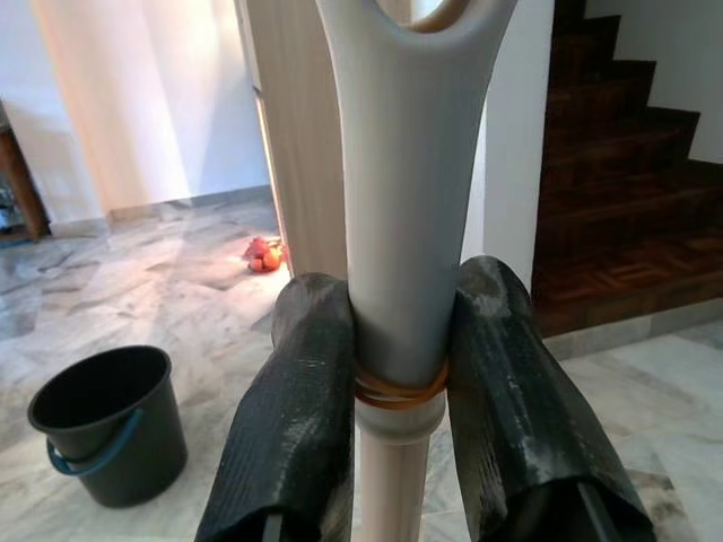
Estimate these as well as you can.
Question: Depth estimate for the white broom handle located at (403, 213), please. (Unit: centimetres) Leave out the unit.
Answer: 7

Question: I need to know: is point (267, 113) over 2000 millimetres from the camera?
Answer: No

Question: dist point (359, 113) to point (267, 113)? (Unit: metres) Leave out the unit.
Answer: 1.26

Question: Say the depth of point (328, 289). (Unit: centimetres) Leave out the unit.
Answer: 9

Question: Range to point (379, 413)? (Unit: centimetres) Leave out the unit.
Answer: 9

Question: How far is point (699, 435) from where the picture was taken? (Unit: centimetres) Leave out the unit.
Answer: 98

